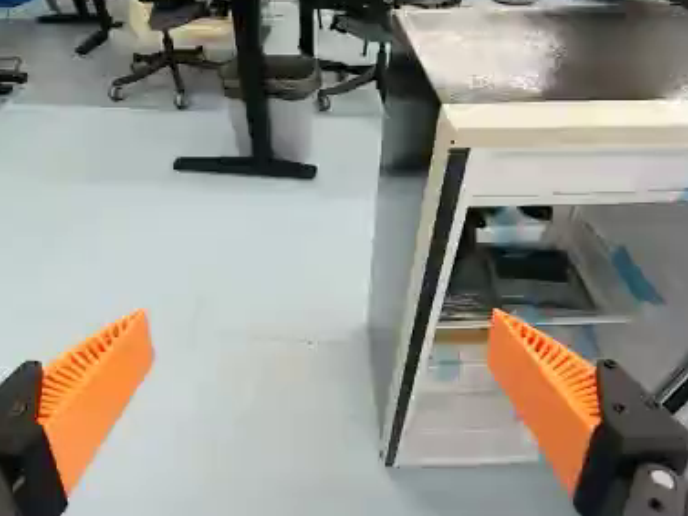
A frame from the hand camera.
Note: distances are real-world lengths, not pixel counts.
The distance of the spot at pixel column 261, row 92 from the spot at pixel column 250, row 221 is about 0.44 m.
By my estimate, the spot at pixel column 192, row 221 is 1.49 m from the camera.
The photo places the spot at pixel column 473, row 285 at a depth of 0.79 m.
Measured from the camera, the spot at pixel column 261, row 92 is 1.38 m away.
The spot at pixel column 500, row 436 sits 0.97 m from the camera.
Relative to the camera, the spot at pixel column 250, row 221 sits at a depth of 1.49 m.
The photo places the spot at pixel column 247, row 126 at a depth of 1.58 m.
